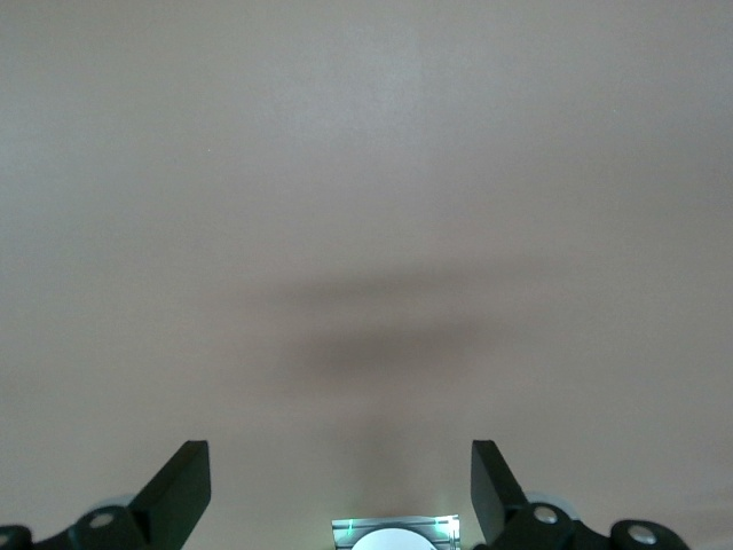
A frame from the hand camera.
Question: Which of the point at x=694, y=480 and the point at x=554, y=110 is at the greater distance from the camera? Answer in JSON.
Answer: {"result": "point at x=694, y=480"}

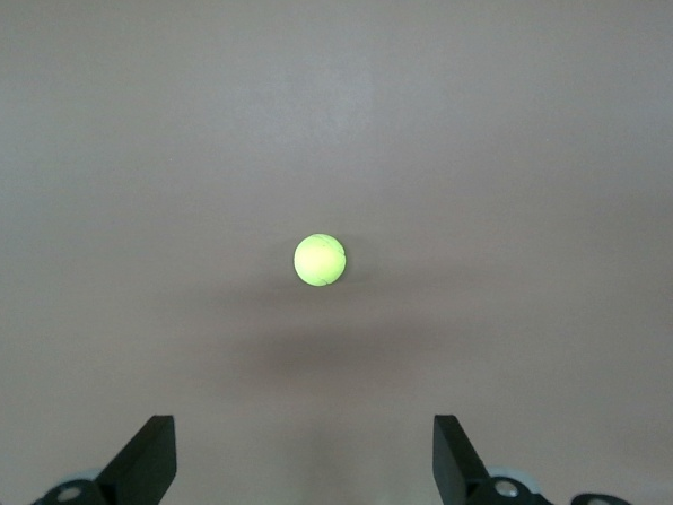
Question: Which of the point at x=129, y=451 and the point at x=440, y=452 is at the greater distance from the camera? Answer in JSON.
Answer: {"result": "point at x=440, y=452"}

